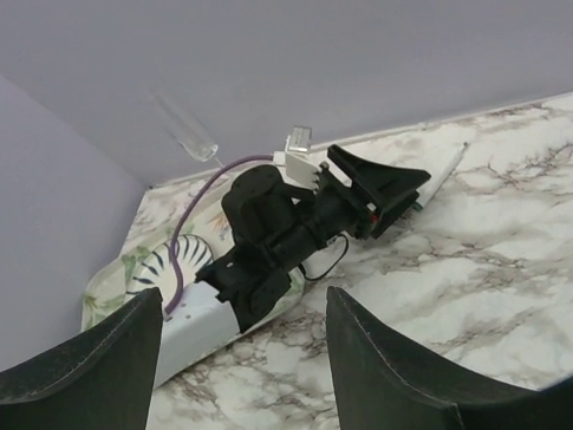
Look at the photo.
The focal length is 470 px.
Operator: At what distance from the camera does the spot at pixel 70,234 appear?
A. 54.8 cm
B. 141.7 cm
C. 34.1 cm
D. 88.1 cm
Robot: D. 88.1 cm
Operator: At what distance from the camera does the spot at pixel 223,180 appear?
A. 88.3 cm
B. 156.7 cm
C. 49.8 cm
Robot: A. 88.3 cm
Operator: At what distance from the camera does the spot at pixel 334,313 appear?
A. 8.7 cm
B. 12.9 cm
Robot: B. 12.9 cm
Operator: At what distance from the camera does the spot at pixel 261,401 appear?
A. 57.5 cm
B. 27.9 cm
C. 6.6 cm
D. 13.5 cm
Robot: A. 57.5 cm
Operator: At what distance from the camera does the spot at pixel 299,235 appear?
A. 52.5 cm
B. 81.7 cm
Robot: A. 52.5 cm
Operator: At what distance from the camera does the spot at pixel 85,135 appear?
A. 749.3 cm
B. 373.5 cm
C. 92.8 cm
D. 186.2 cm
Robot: C. 92.8 cm
